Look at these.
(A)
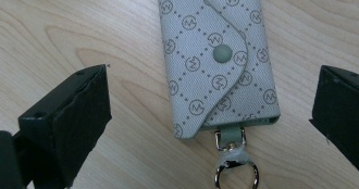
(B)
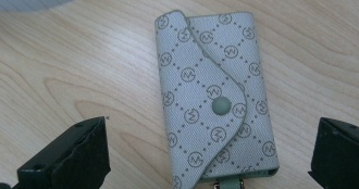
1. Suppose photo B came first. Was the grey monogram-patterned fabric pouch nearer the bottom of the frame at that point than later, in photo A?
Yes
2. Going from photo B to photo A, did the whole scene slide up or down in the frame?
Up
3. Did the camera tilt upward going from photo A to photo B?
Yes
